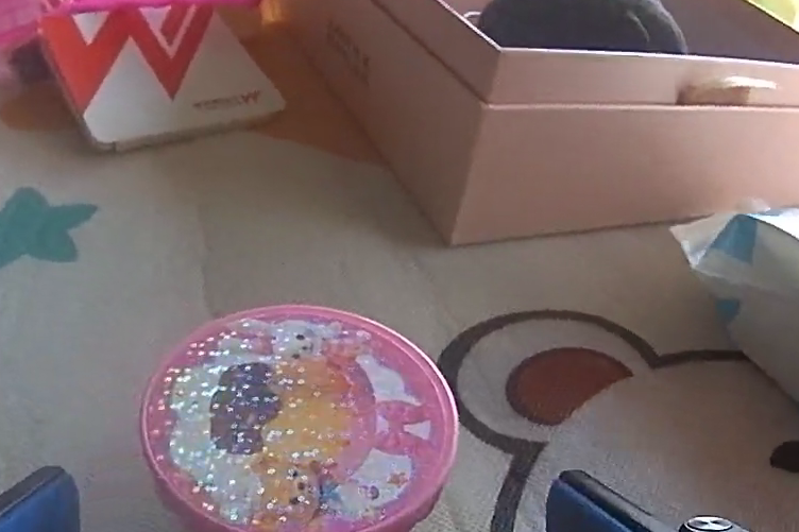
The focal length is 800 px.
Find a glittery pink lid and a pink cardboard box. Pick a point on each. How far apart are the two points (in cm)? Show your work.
Glittery pink lid: at (298, 430), depth: about 13.4 cm
Pink cardboard box: at (505, 142), depth: about 23.2 cm
Difference across the image: about 9.1 cm
Depth difference = 23.2 - 13.4 = 9.8 cm
Distance = sqrt(difference across the image^2 + depth difference^2) = sqrt(9.1^2 + 9.8^2) = 13.4 cm
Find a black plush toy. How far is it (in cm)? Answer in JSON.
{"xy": [558, 9], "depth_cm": 28.6}
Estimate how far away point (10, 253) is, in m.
0.231
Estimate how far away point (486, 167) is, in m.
0.236
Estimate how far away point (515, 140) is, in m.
0.233
